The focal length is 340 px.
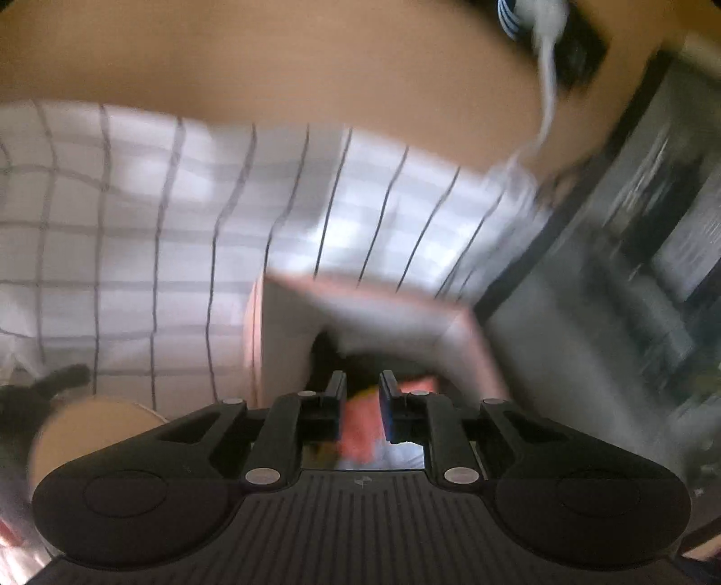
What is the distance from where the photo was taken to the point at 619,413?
223 mm

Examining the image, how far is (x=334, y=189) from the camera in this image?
0.889ft

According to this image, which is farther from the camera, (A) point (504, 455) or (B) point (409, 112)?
(B) point (409, 112)

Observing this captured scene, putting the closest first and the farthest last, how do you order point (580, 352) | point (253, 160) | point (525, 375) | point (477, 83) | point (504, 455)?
point (504, 455) < point (253, 160) < point (477, 83) < point (580, 352) < point (525, 375)

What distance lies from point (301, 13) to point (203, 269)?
198 millimetres

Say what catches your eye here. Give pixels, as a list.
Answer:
- pink box (468,341)
- jar lid (90,427)

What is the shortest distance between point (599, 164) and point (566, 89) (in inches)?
3.78

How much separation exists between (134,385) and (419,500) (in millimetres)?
206

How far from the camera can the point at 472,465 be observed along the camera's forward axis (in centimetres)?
6.4

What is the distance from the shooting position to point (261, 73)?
7.09 inches

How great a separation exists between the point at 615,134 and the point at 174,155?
0.357 meters

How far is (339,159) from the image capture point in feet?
0.832

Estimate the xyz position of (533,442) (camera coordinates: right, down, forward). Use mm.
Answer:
(44, 37, 73)

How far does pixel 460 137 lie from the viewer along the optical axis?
0.266 meters

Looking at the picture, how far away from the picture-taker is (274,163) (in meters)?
0.208

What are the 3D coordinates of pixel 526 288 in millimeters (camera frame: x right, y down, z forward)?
(171, -9, 319)

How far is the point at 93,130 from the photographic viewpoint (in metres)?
0.135

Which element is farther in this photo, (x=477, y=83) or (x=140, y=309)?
(x=477, y=83)
